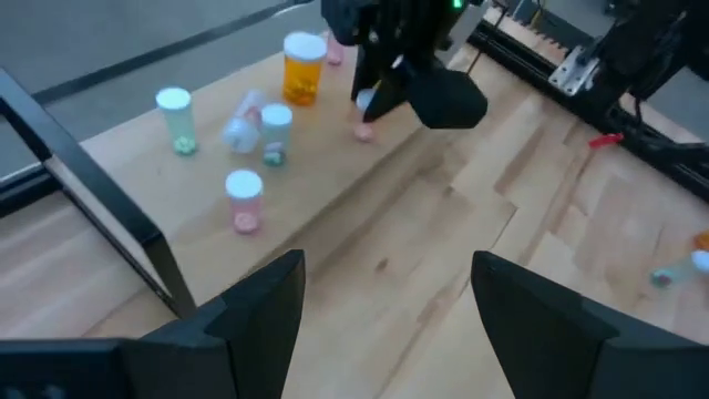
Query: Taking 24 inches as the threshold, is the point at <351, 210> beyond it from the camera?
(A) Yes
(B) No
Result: B
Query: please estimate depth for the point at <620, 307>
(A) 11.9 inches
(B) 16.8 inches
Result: B
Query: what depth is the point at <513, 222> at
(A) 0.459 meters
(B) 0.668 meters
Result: A
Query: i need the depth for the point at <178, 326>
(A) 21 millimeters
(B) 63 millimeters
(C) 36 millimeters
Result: B
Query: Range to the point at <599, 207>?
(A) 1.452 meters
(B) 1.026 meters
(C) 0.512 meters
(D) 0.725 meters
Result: C
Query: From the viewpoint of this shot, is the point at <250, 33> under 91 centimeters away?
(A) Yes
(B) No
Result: B
